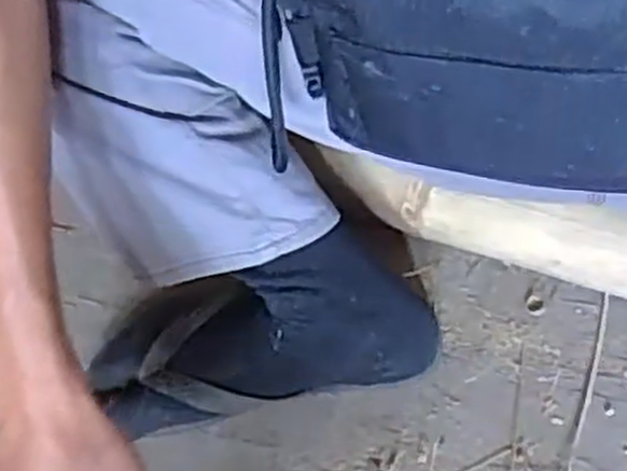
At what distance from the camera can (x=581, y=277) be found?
1.961 feet

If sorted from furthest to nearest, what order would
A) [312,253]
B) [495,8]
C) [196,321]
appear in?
[196,321]
[312,253]
[495,8]

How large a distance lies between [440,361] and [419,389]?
27 mm

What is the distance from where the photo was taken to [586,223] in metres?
0.578

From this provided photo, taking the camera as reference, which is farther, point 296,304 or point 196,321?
point 196,321

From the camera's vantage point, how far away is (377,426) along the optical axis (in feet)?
2.001

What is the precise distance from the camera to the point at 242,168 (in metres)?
0.530

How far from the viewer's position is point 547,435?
58.7cm

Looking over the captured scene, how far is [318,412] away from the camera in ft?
2.030

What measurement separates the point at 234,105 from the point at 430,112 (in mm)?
183

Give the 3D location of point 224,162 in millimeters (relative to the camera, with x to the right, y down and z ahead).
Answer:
(-52, -46, 526)

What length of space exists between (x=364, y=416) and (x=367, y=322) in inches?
3.77

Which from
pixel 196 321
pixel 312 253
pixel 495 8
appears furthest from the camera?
pixel 196 321

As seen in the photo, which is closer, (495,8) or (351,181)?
(495,8)

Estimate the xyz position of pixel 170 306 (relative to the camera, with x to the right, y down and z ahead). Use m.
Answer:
(-0.098, 0.049, 0.630)

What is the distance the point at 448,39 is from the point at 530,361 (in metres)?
0.338

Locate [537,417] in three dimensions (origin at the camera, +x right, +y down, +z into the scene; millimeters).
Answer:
(161, 131, 596)

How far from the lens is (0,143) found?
0.407m

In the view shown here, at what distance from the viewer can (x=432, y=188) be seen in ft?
2.035

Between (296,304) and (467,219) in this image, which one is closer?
(296,304)

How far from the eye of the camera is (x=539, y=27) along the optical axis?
0.333 metres

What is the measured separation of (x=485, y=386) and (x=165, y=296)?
24.2cm

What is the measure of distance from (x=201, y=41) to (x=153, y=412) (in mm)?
247
